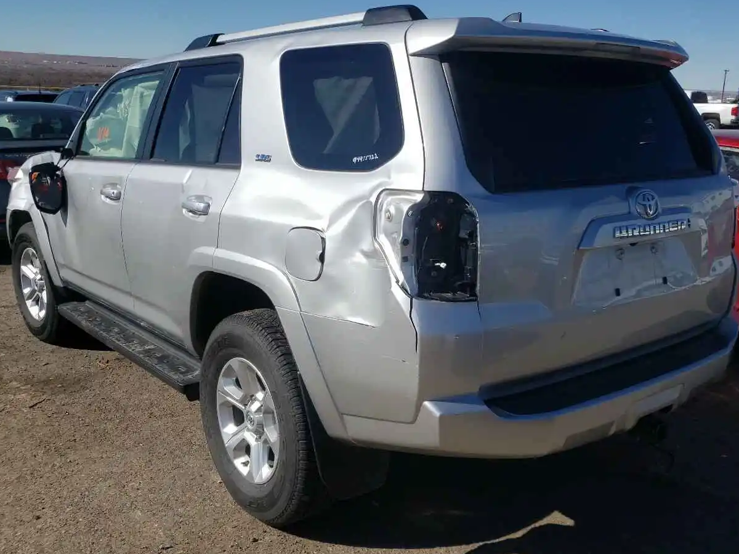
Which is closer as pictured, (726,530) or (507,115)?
(507,115)

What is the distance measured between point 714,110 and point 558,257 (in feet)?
107

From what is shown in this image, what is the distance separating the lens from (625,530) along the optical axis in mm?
3213

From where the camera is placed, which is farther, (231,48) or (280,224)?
(231,48)

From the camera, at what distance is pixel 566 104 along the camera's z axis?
9.43ft

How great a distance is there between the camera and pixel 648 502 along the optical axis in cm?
342

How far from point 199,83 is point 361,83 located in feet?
4.35

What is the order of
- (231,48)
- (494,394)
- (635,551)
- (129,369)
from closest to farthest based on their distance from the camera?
(494,394) < (635,551) < (231,48) < (129,369)

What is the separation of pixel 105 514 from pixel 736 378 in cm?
381

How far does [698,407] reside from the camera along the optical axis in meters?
4.46

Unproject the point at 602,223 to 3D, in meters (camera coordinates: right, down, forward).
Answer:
(0.84, -0.19, 2.71)

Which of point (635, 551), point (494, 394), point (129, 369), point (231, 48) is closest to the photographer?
point (494, 394)

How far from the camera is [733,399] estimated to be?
14.8 ft

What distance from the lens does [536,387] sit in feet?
8.79

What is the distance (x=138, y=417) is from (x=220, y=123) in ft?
6.17

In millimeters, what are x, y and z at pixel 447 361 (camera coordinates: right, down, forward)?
(252, 271, 2463)

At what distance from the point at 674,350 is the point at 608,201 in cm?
79

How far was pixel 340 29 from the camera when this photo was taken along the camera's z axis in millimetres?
3074

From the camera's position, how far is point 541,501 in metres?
3.45

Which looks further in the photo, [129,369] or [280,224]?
[129,369]

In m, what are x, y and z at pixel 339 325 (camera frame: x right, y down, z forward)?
(-0.10, 0.17, 2.66)

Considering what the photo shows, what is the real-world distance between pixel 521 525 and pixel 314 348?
4.15 ft

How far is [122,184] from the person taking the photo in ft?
13.9
